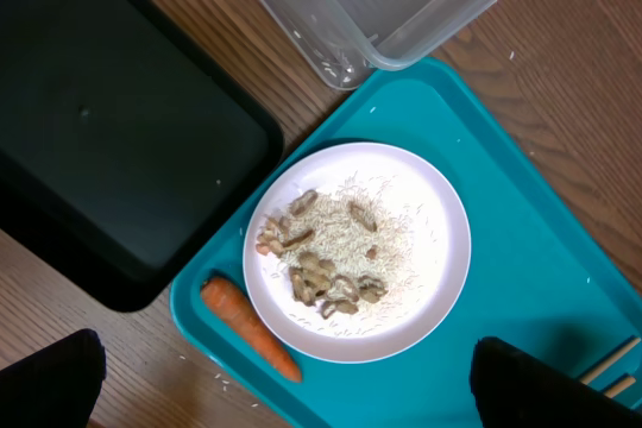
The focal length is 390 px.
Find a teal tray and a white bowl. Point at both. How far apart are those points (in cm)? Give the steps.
Teal tray: at (551, 299), depth ≈ 35.6 cm
White bowl: at (421, 197), depth ≈ 31.9 cm
Offset across the image ≈ 16.3 cm
Depth offset = 35.6 − 31.9 = 3.7 cm
Distance = √(offset across the image² + depth offset²) = √(16.3² + 3.7²) = 16.7 cm
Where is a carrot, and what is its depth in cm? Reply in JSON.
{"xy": [225, 301], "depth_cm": 30.7}
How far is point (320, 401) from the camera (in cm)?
36.0
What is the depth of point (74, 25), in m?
0.277
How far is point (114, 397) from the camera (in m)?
0.344
